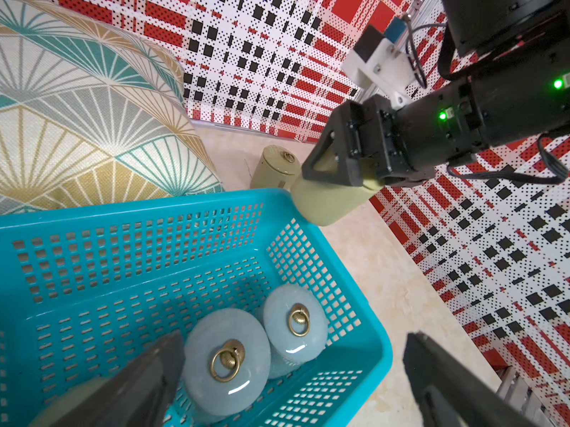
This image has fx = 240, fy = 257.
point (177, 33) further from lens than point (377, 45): Yes
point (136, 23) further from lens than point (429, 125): Yes
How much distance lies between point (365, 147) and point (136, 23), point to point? Around 49.1 cm
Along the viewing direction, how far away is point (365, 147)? Around 20.6 cm
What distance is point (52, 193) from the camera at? Around 21.9 cm
